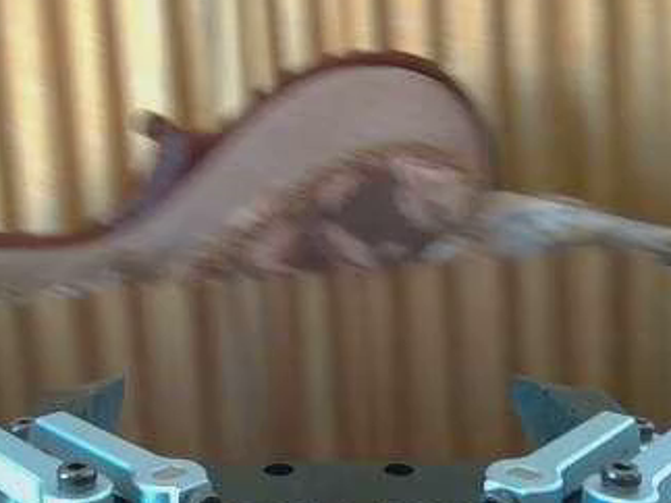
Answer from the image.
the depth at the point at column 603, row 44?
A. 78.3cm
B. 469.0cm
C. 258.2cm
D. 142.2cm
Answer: C. 258.2cm
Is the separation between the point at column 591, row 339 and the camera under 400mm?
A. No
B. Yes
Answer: A. No
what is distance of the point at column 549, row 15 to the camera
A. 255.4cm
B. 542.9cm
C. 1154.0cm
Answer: A. 255.4cm
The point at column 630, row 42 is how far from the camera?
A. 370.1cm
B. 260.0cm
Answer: B. 260.0cm
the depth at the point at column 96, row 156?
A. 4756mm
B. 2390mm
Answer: B. 2390mm
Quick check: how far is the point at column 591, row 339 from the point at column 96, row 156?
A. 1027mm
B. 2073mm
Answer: B. 2073mm
